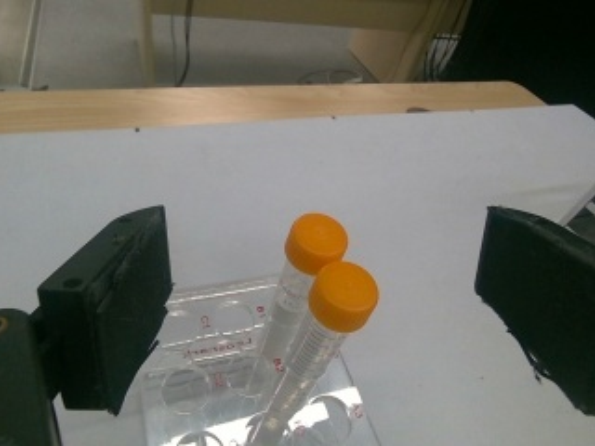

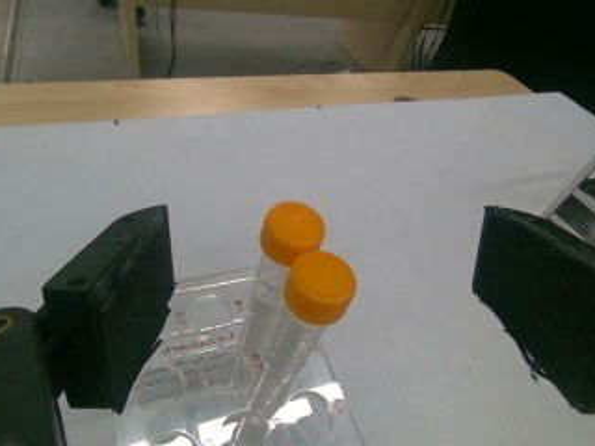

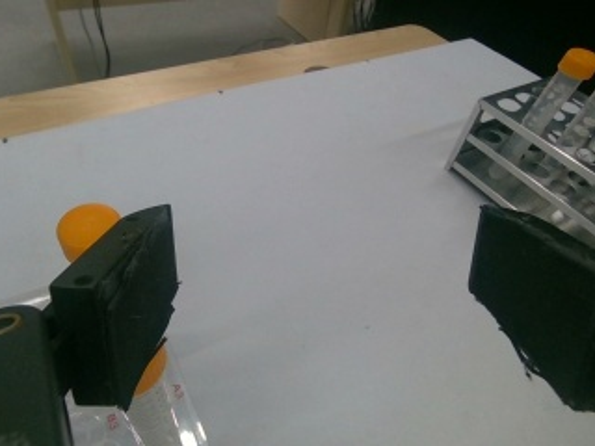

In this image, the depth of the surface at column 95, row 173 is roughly 0.312 m.
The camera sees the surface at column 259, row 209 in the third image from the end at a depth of 0.313 m.
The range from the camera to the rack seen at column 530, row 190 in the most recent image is 0.327 m.
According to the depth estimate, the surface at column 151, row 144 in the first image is 0.338 m from the camera.
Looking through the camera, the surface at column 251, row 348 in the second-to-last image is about 0.153 m away.
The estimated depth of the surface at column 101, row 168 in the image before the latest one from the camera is 0.296 m.
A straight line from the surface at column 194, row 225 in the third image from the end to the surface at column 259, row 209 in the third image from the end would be 0.053 m long.
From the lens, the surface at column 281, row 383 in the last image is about 0.224 m away.
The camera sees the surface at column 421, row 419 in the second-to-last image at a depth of 0.221 m.
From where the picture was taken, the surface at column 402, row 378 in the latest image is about 0.236 m away.
